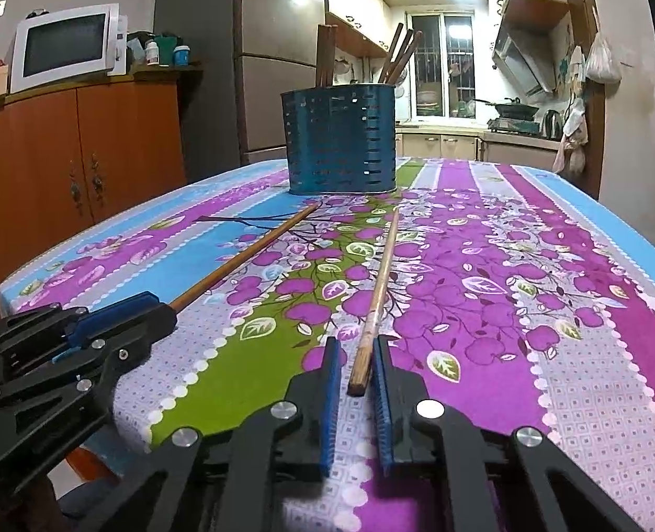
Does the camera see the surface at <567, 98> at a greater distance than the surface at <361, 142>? Yep.
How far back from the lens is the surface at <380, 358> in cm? 11
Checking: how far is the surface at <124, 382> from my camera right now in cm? 12
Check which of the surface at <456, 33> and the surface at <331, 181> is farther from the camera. surface at <456, 33>
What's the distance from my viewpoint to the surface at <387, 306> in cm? 17
